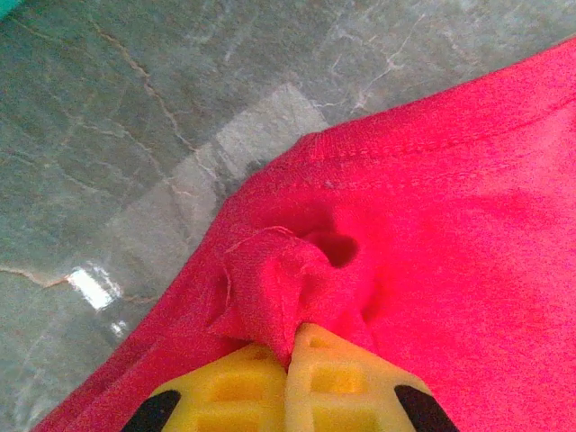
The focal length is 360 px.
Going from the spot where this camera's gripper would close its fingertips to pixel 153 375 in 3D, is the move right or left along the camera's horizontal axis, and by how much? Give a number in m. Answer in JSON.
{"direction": "left", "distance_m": 0.036}

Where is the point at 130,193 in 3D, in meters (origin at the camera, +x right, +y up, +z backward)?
(-0.045, 0.007, -0.103)

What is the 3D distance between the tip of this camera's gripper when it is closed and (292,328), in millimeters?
13

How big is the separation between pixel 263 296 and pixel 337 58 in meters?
0.07

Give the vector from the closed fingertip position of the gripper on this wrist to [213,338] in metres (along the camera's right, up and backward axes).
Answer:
(-0.020, 0.002, 0.000)

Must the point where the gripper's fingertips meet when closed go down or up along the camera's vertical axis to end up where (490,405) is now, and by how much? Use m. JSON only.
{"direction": "down", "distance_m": 0.024}

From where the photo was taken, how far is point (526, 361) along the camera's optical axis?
0.355ft

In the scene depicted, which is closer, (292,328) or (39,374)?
(292,328)

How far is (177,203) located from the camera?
0.10 m

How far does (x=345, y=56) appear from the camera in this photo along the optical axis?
0.10 meters

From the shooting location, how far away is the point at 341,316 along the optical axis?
99mm

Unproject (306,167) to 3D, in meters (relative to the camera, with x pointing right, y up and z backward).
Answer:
(0.006, 0.014, -0.100)

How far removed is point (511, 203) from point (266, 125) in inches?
2.94

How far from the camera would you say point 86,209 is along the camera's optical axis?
102 millimetres

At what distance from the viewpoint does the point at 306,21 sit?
0.10 metres

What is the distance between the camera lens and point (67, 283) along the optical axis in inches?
4.06

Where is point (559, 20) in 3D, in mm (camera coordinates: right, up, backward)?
(84, 60, -107)

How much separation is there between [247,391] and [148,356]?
40 millimetres

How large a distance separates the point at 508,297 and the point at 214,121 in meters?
0.10

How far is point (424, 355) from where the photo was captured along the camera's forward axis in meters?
0.11

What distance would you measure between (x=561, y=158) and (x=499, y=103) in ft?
0.08

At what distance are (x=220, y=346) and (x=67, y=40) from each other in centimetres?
9.5

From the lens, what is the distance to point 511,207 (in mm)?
102
